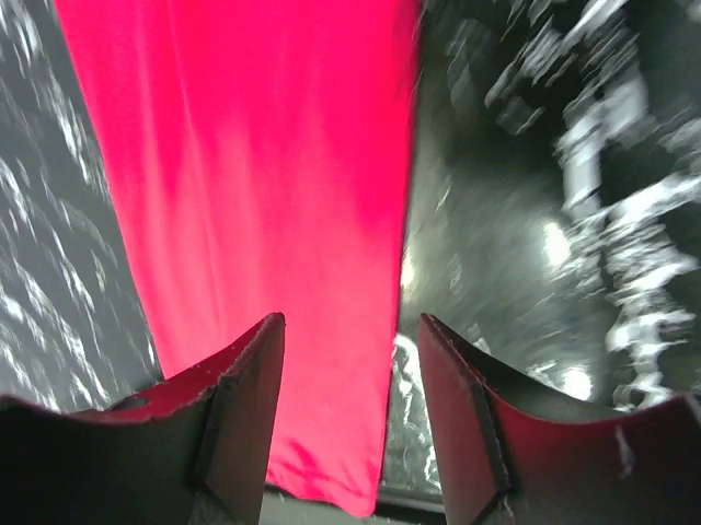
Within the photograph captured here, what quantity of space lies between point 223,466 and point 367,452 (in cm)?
25.6

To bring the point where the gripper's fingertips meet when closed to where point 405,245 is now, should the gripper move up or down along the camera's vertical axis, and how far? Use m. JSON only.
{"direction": "up", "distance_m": 0.031}

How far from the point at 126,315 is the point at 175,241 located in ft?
0.372

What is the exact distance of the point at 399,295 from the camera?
0.245m

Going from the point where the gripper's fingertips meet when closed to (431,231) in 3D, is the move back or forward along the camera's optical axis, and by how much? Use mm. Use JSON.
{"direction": "forward", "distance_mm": 70}

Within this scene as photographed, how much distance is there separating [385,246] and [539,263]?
0.077 m

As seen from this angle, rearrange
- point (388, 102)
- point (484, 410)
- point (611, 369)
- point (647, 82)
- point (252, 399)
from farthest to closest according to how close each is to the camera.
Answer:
1. point (611, 369)
2. point (388, 102)
3. point (647, 82)
4. point (252, 399)
5. point (484, 410)

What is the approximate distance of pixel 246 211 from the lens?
255mm

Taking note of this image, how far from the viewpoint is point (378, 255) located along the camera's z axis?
0.235 m

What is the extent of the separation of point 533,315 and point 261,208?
16.1 cm

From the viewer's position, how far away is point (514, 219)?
0.200 meters

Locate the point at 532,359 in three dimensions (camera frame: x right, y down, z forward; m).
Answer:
(0.097, 0.050, 0.232)

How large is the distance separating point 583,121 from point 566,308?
0.294 feet

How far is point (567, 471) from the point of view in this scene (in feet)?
0.173

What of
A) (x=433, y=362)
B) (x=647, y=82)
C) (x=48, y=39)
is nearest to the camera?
(x=433, y=362)

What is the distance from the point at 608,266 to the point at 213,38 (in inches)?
8.58

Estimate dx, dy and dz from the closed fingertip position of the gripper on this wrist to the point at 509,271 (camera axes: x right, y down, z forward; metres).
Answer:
(0.079, -0.017, 0.064)

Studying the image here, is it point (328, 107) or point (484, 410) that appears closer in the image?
point (484, 410)

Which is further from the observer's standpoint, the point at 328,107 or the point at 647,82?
the point at 328,107

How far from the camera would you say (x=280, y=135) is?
221 mm

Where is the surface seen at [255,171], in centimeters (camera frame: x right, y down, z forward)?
(-5.5, -5.3, 23.8)

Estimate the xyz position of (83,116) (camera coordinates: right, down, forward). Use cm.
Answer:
(-17.2, -9.6, 26.9)

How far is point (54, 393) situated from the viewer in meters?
0.484

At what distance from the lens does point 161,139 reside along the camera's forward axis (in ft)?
0.827

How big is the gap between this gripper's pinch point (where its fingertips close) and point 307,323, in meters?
0.134

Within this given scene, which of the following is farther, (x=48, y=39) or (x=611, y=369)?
(x=48, y=39)

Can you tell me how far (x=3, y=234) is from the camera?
36.8 cm
